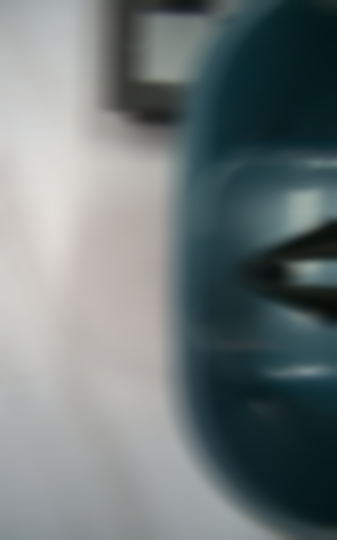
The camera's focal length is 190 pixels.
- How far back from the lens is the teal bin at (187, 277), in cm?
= 5.1
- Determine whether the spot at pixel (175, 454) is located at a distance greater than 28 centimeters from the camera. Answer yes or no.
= No.
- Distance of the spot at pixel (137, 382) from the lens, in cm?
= 11.5
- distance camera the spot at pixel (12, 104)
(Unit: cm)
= 11.5
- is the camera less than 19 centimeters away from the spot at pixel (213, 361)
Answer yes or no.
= Yes.
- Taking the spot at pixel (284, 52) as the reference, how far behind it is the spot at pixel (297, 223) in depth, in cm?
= 4.8
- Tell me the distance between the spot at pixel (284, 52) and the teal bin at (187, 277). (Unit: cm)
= 8.6
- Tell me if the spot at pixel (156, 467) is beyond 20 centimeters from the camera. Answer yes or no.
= No.
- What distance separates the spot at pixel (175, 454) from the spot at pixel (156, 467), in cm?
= 1.3
